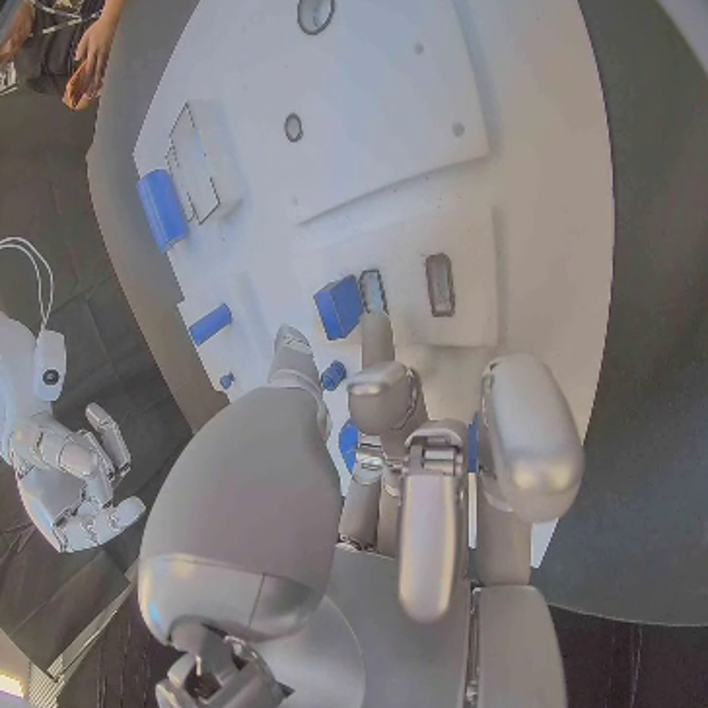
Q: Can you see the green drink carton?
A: no
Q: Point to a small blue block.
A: <341, 304>
